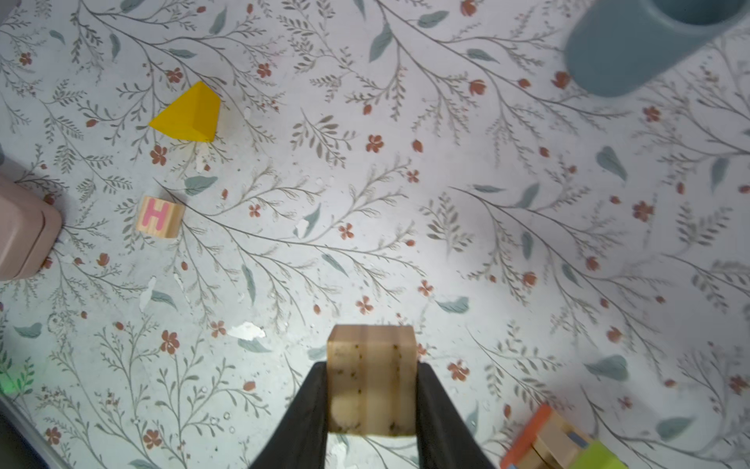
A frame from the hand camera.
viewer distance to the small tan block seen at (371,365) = 8.3 cm
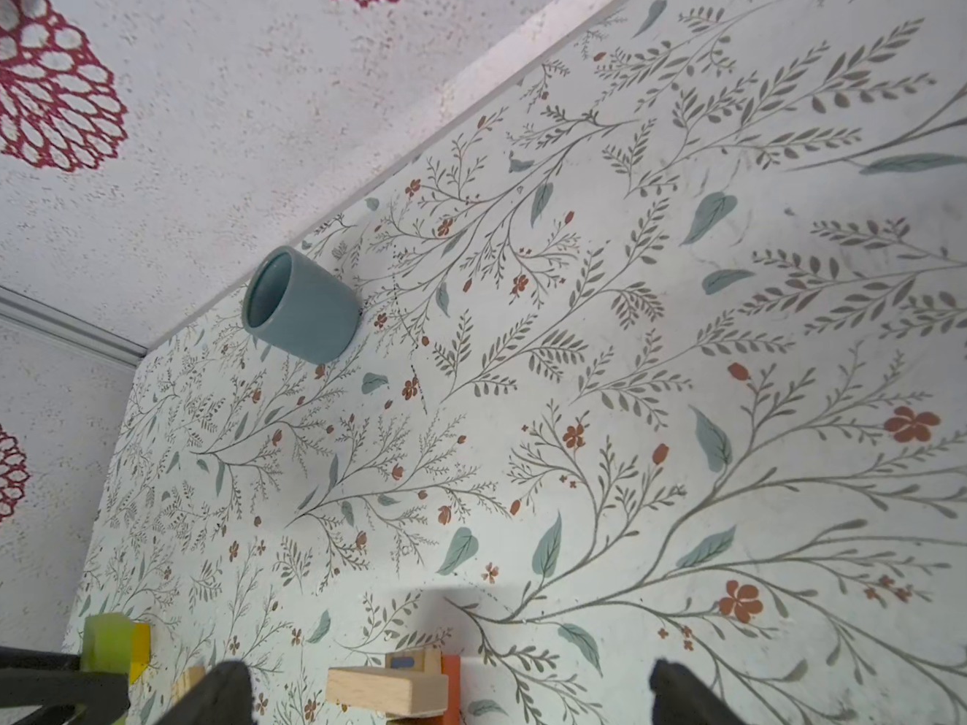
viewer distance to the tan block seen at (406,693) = 22.2 cm
